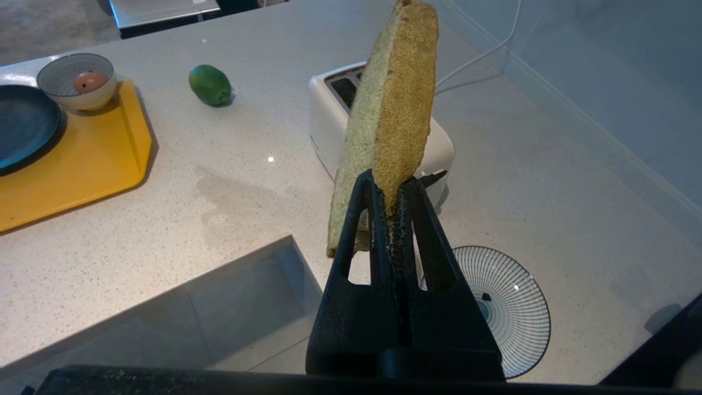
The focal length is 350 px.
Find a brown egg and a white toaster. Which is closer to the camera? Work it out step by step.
Brown egg: pixel (91, 80), depth ≈ 62.9 cm
White toaster: pixel (332, 85), depth ≈ 50.7 cm
Comparison: 50.7 < 62.9
Closer to the camera: white toaster
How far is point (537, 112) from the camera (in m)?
0.748
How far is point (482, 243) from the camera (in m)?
0.576
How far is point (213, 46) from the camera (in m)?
0.771
